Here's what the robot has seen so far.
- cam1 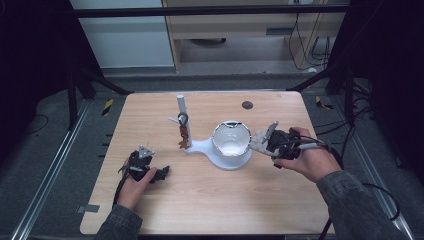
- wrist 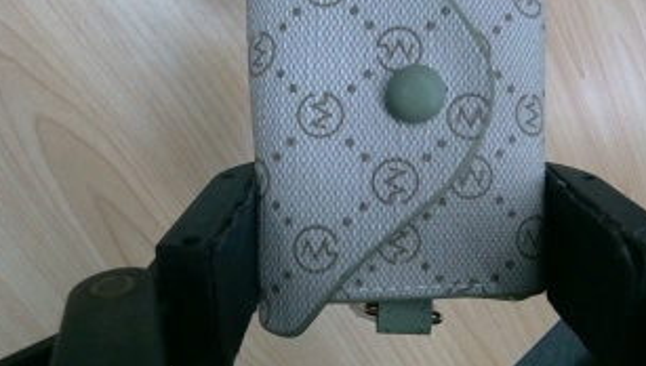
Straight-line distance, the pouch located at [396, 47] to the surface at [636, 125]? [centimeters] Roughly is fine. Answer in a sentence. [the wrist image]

The distance from the pouch located at [396, 47] to the surface at [636, 125] is 32 centimeters.

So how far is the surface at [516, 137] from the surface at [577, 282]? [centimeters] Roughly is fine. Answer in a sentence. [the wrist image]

The real-world distance between the surface at [516, 137] and the surface at [577, 282] is approximately 3 centimeters.

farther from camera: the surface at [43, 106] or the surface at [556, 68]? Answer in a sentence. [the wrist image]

In terms of distance to the camera, between the surface at [43, 106] and the surface at [556, 68] the larger belongs to the surface at [556, 68].

